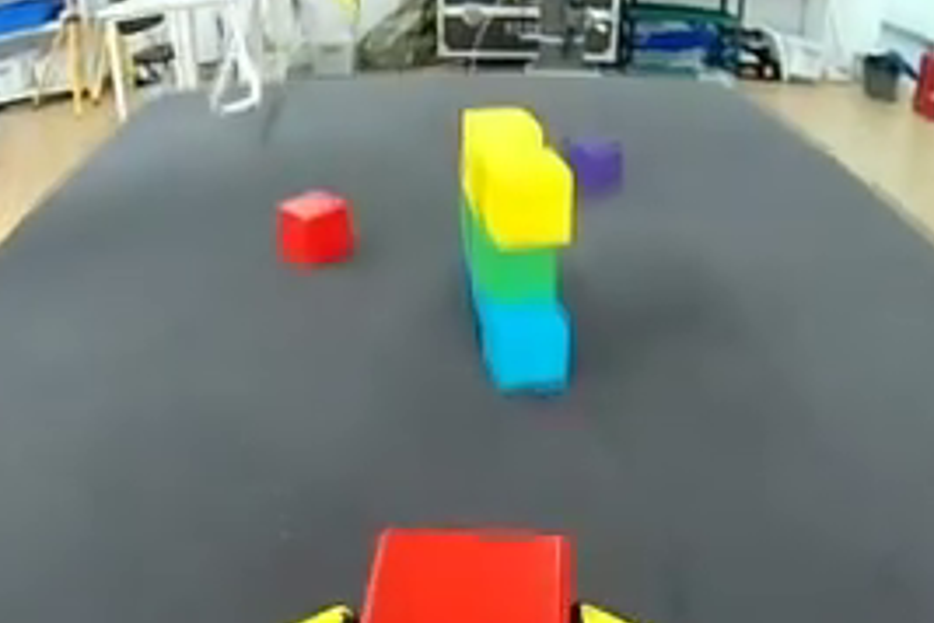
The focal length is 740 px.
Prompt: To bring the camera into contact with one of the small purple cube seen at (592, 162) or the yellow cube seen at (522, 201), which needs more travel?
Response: the small purple cube

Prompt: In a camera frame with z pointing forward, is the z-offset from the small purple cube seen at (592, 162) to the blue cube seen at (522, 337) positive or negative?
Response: negative

